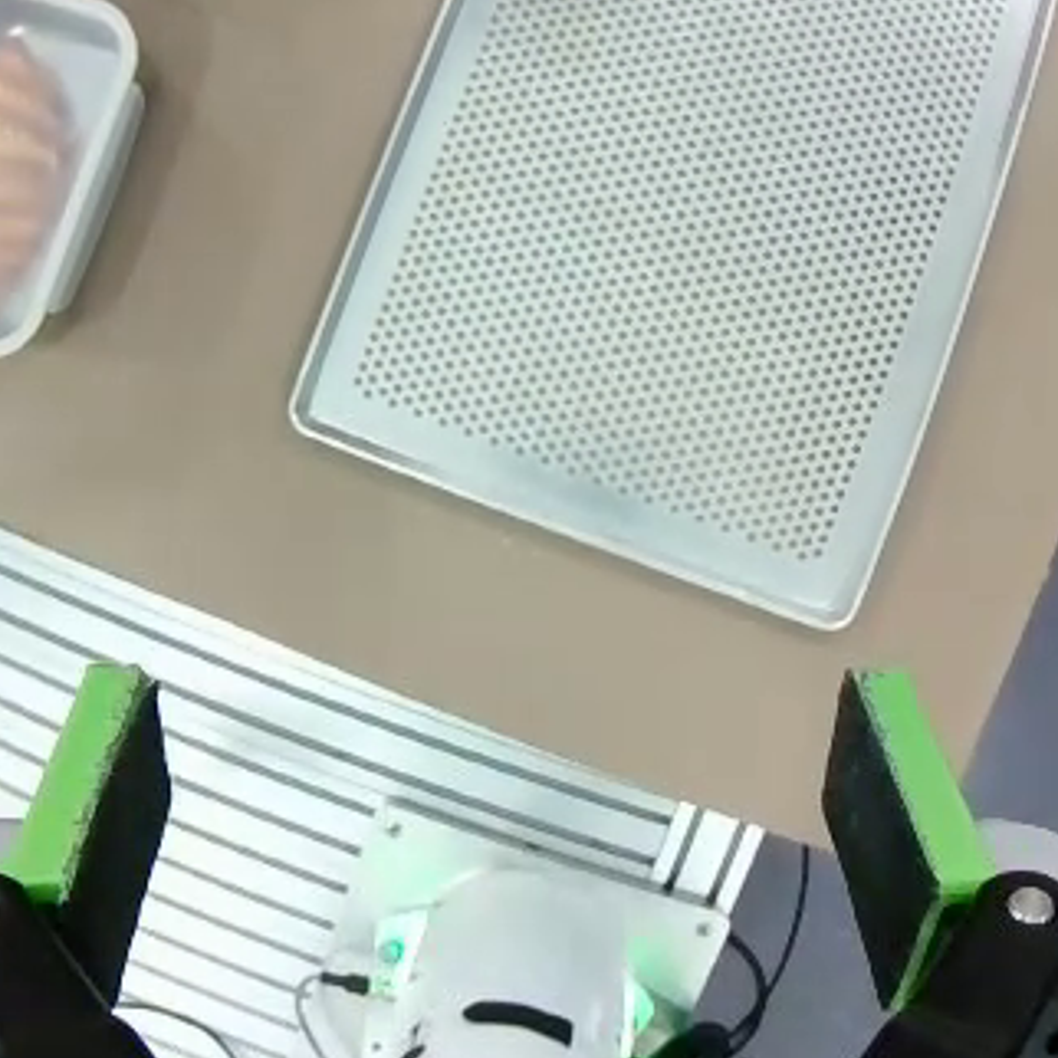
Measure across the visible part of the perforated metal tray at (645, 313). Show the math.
Actual size ≈ 30.6 cm
Opposite edges: (419, 75), (969, 282)
Size in the image = sqrt((969 - 419)^2 + (282 - 75)^2) = 588 px
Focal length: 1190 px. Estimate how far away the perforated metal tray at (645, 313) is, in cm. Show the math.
Distance from the camera = focal length * actual size / size in the image = 1190 * 30.6 / 588 = 61.9 cm
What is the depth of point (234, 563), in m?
0.608
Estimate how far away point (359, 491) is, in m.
0.606
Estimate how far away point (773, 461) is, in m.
0.591
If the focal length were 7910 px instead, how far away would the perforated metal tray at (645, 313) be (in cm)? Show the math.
Distance from the camera = focal length * actual size / size in the image = 7910 * 30.6 / 588 = 411.6 cm
